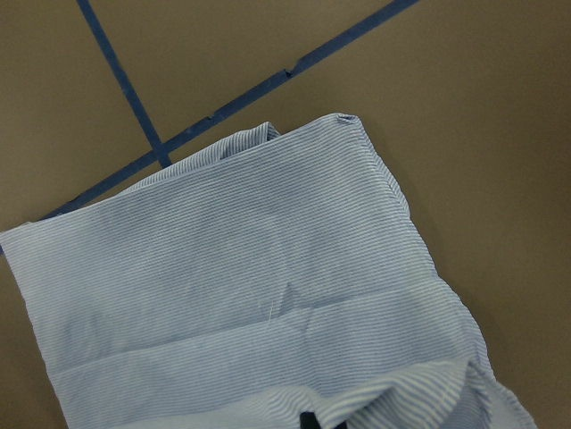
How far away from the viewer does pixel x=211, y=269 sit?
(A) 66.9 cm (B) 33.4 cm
B
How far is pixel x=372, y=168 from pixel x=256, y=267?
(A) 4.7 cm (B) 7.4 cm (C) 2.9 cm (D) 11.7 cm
D
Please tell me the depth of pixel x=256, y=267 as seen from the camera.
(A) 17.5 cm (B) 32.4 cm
B
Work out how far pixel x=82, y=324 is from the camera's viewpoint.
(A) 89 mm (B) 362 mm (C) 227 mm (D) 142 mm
B
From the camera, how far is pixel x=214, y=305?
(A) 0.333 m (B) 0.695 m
A
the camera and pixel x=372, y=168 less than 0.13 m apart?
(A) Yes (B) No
B
